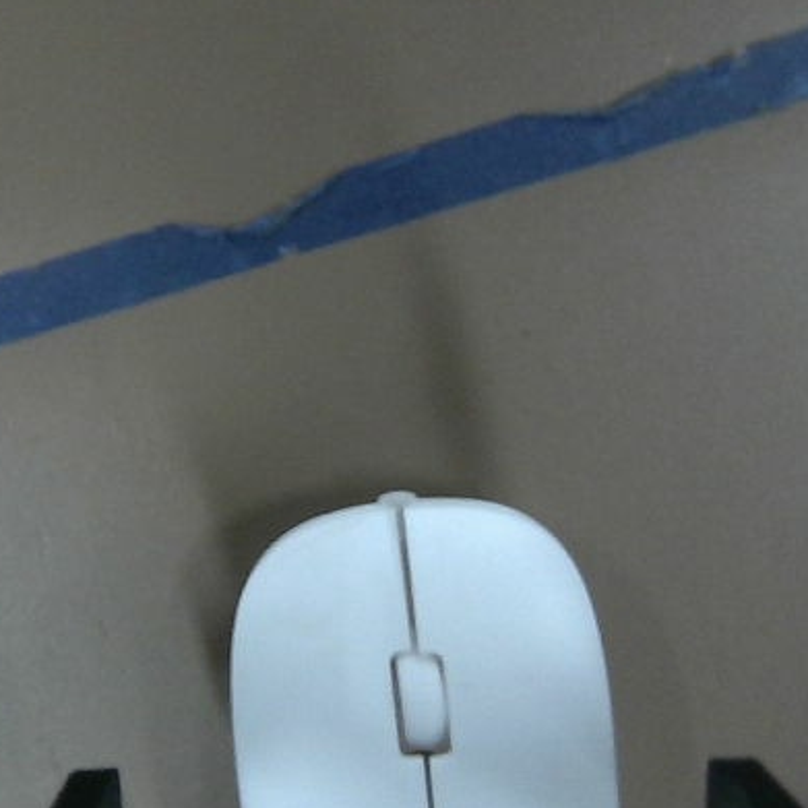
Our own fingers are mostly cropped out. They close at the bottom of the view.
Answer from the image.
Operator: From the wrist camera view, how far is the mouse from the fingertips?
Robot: 0.026 meters.
